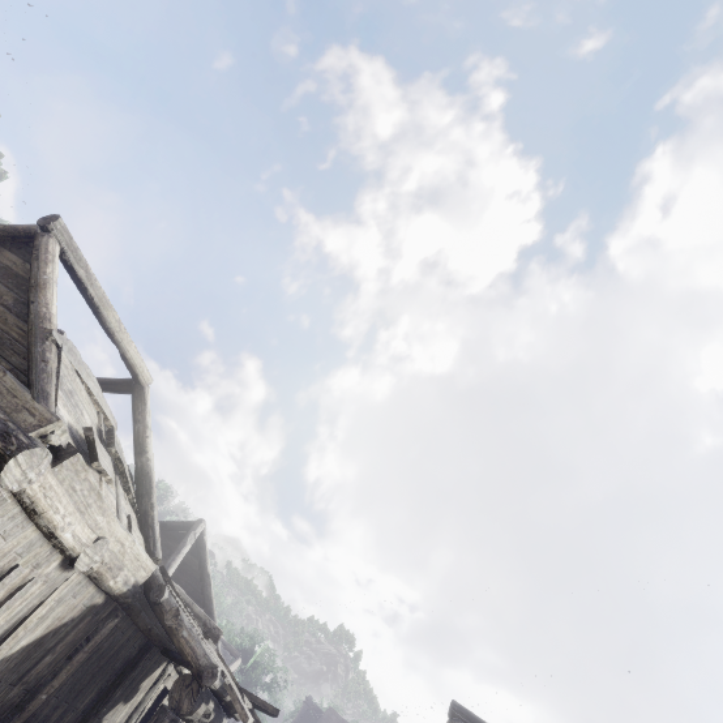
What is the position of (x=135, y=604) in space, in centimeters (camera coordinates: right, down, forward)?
(-457, 490, 887)

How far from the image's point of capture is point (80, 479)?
21.0 feet

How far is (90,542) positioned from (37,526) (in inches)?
43.8

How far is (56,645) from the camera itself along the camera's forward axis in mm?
7581

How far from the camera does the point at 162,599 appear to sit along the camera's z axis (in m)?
8.76

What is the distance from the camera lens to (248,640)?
40428mm

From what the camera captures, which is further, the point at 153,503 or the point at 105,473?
the point at 153,503

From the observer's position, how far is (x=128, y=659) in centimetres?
981

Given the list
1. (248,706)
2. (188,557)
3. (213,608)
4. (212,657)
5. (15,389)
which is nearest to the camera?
(15,389)

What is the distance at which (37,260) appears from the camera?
8048mm

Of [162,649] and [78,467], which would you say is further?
[162,649]

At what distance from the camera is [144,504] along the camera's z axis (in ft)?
32.1

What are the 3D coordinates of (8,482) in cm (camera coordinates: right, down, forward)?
(-432, 146, 536)

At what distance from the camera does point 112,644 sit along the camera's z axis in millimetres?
8993

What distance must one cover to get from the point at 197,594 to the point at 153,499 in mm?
9361

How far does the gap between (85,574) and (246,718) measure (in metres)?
4.05

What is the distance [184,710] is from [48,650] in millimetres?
2545

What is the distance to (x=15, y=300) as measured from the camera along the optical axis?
752 cm

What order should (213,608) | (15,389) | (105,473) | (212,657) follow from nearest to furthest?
1. (15,389)
2. (105,473)
3. (212,657)
4. (213,608)

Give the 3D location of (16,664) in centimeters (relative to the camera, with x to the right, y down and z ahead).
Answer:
(-539, 473, 696)

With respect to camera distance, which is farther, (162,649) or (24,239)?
(162,649)

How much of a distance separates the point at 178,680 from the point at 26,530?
4.35 meters

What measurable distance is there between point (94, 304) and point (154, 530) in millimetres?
5393
